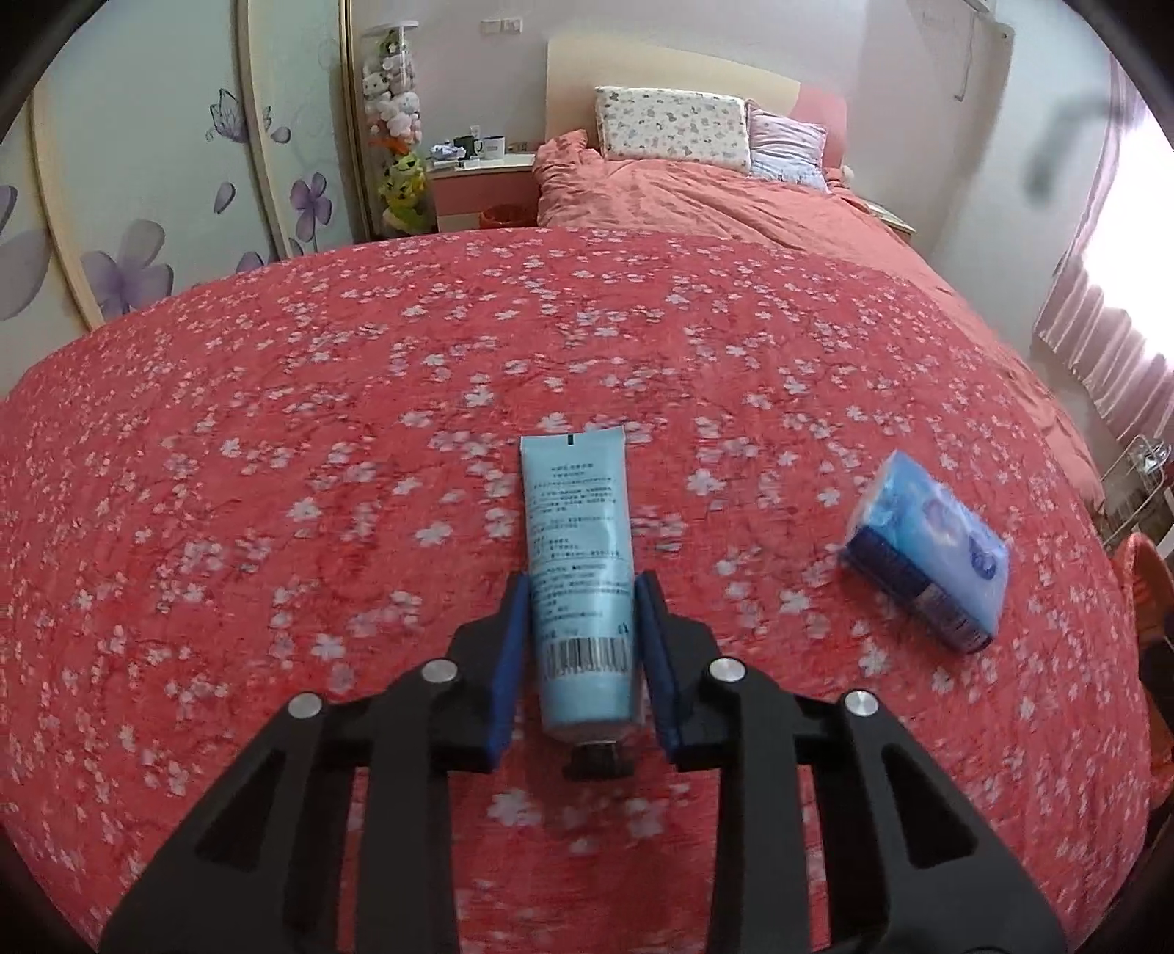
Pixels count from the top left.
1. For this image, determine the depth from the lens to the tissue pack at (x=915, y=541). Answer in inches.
Roughly 4.9 inches.
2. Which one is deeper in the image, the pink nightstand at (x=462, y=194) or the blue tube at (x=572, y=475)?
The pink nightstand.
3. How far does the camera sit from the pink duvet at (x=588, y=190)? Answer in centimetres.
Roughly 109.4 centimetres.
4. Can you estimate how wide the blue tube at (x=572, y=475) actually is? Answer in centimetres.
Roughly 2.5 centimetres.
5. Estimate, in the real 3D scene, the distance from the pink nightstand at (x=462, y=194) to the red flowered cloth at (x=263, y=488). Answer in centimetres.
Roughly 175.7 centimetres.
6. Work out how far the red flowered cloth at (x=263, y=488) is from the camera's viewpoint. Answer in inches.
Roughly 5.7 inches.
